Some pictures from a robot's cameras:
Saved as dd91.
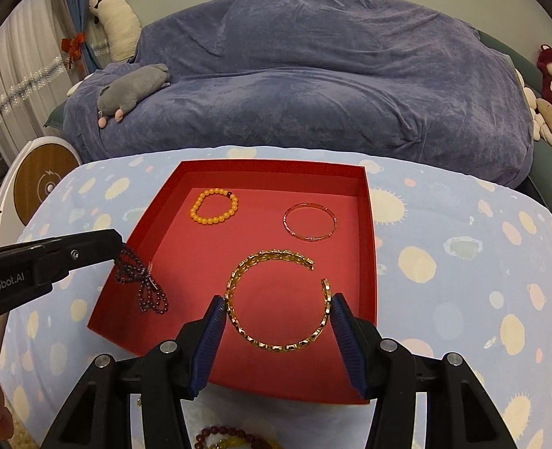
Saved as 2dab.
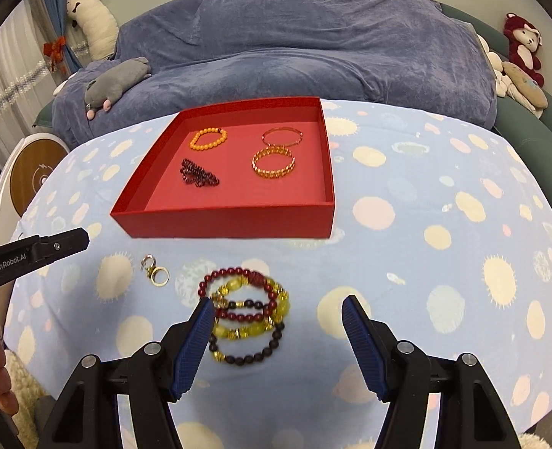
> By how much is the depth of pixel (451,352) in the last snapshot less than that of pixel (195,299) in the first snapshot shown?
77 millimetres
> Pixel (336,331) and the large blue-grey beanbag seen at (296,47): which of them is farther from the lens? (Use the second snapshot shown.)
The large blue-grey beanbag seen at (296,47)
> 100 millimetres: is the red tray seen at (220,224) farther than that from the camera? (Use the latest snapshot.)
Yes
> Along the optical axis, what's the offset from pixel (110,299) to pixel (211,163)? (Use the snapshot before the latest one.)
About 111 millimetres
